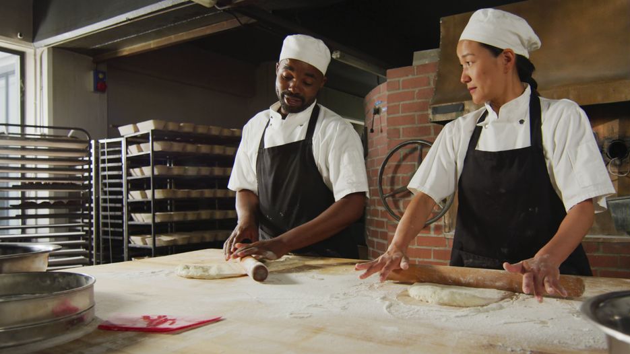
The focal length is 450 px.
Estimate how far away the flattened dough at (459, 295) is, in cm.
109.1
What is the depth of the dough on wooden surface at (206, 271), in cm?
143.7
